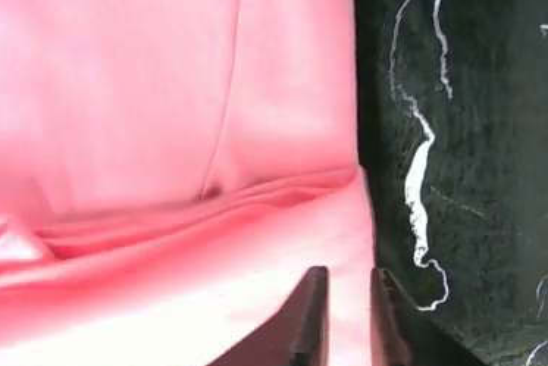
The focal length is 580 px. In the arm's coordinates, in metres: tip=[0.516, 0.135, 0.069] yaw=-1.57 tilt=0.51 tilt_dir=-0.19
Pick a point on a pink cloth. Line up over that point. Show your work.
Pink cloth: pixel (118, 163)
Where the gripper would land: (336, 229)
Gap right in the picture ≈ -0.063 m
Gap up in the picture ≈ 0.024 m
Picture right, in the arm's axes = (cos(yaw), sin(yaw)) = (cos(-1.57), sin(-1.57)) = (0.001, -1.000)
Picture up, in the arm's axes = (-sin(yaw), cos(yaw)) = (1.000, 0.001)
Move = gap right × picture right + gap up × picture up = -0.063 × (0.001, -1.000) + 0.024 × (1.000, 0.001) = (0.024, 0.063) m
Target = tip + move = (0.516, 0.135) + (0.024, 0.063) = (0.540, 0.198) m
Distance to move = √(0.024² + 0.063²) = 0.067 m
Lined up before moving (within 0.02 m)? 0.067 ≥ 0.02, so no
